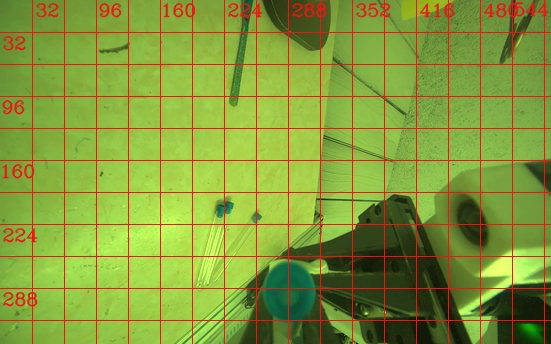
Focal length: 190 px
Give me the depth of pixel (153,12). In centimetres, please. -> 21.5
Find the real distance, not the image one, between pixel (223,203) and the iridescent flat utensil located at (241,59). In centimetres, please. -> 23.5
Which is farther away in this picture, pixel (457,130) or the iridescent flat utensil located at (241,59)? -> pixel (457,130)
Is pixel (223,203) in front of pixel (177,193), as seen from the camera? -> No.
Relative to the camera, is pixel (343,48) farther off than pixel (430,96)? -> Yes.
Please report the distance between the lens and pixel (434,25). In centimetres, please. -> 46.6
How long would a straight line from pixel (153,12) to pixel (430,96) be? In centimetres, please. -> 60.5
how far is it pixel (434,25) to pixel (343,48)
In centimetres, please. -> 21.7
